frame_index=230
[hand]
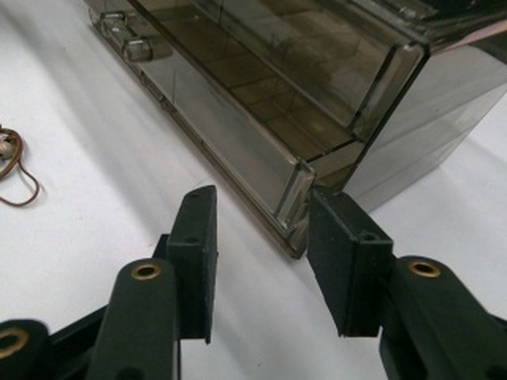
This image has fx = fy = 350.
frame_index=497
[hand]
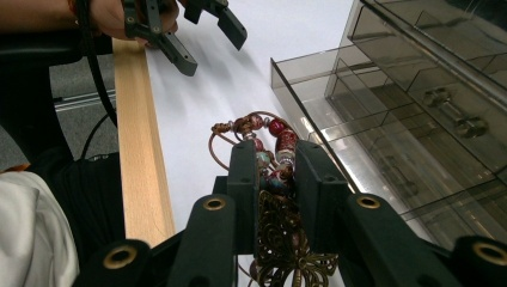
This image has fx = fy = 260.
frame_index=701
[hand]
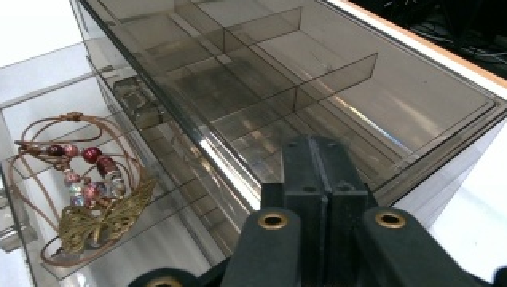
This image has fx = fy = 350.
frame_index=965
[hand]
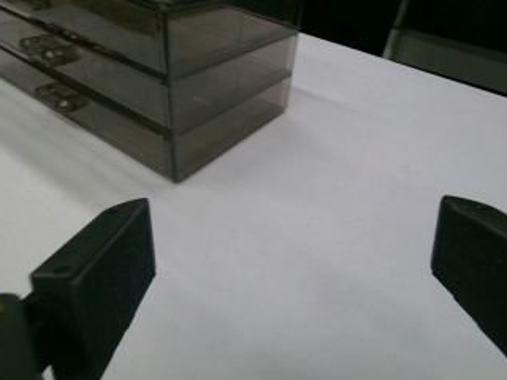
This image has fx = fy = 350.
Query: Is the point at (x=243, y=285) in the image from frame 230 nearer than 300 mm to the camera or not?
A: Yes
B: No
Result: A
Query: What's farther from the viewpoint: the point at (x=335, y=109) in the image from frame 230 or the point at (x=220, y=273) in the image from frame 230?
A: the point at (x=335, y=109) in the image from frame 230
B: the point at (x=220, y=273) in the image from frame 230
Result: B
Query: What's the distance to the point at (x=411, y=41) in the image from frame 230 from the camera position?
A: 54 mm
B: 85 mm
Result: B
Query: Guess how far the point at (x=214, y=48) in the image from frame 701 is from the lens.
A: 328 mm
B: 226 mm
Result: B
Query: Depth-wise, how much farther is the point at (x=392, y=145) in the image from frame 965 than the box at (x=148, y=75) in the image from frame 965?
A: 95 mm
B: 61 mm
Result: A
